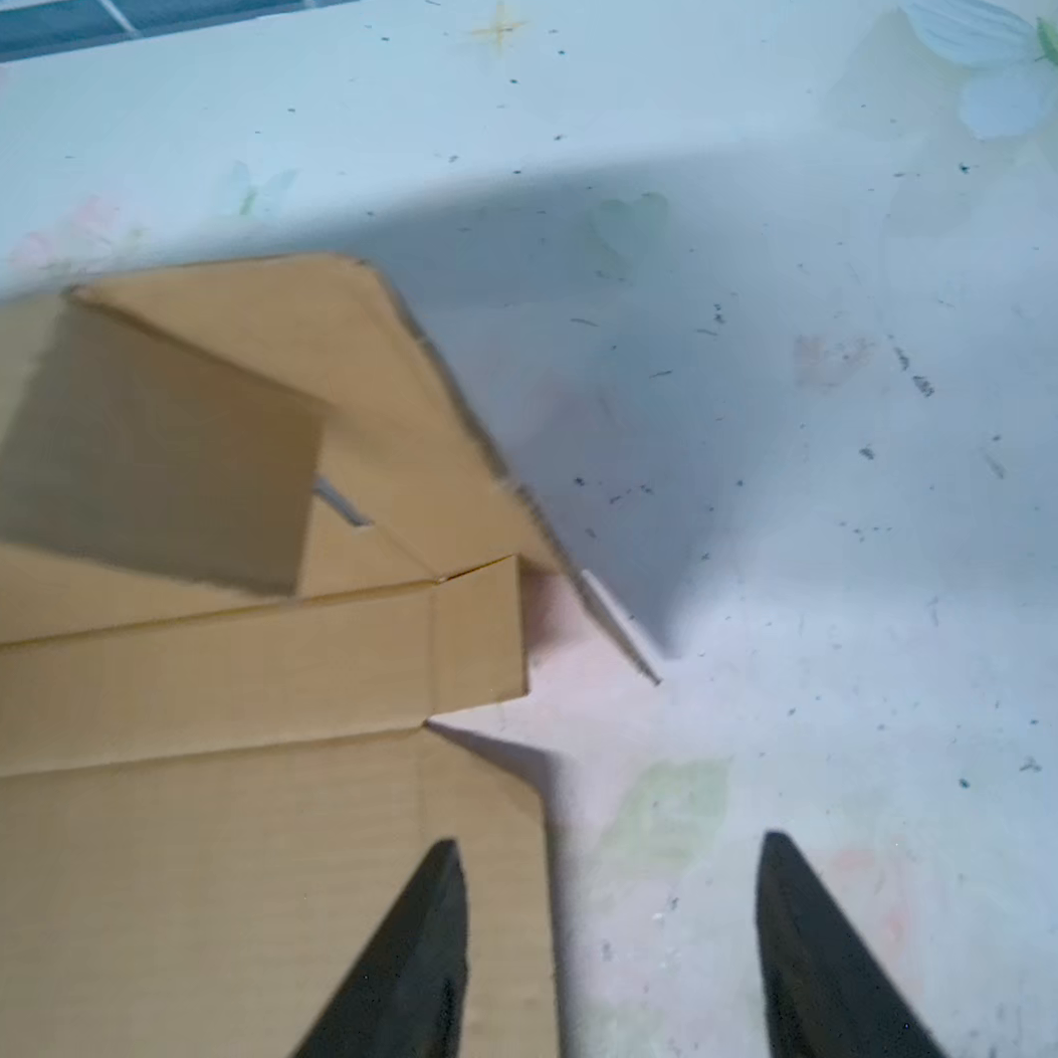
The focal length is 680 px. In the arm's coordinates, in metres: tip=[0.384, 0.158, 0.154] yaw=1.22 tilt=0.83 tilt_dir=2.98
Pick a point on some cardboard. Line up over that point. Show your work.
Cardboard: at (119, 829)
Spot straight below the gripper: (680, 797)
Offset right in the image ≈ -0.213 m
Offset up in the image ≈ -0.012 m
Image right, in the arm's axes = (cos(yaw), sin(yaw)) = (cos(1.22), sin(1.22)) = (0.344, 0.939)
Image up, in the arm's axes = (-sin(yaw), cos(yaw)) = (-0.939, 0.344)
Move = offset right · image right + offset up · image up = -0.213 · (0.344, 0.939) + (-0.012) · (-0.939, 0.344) = (-0.062, -0.204) m
Goal = tip + move = (0.384, 0.158) + (-0.062, -0.204) = (0.322, -0.046) m
Length of the move = √((-0.062)² + (-0.204)²) = 0.213 m
Lined up to begin with (within 0.02 m)? 0.213 ≥ 0.02, so no
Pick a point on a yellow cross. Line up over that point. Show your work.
Yellow cross: at (507, 21)
Spot straight below the gripper: (680, 797)
Offset right in the image ≈ -0.072 m
Offset up in the image ≈ 0.342 m
Image right, in the arm's axes = (cos(yaw), sin(yaw)) = (cos(1.22), sin(1.22)) = (0.344, 0.939)
Image up, in the arm's axes = (-sin(yaw), cos(yaw)) = (-0.939, 0.344)
Move = offset right · image right + offset up · image up = -0.072 · (0.344, 0.939) + 0.342 · (-0.939, 0.344) = (-0.346, 0.050) m
Goal = tip + move = (0.384, 0.158) + (-0.346, 0.050) = (0.038, 0.208) m
Length of the move = √((-0.346)² + 0.050²) = 0.350 m
Lined up to begin with (within 0.02 m)? 0.350 ≥ 0.02, so no
